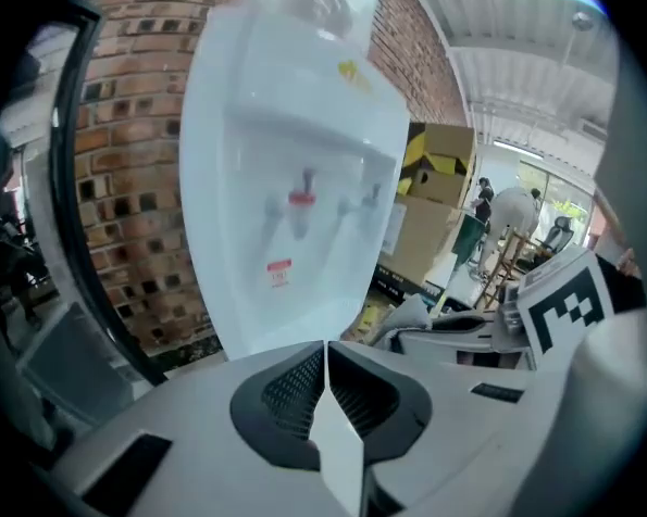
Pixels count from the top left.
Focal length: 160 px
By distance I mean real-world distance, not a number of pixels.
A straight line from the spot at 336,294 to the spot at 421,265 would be 25 cm long.
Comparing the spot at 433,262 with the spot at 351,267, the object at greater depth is the spot at 433,262.
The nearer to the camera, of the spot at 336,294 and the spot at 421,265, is the spot at 336,294.
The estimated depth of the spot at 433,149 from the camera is 32 cm.
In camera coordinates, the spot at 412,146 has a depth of 36 cm.
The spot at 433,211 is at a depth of 33 cm.
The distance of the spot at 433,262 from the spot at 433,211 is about 13 cm.
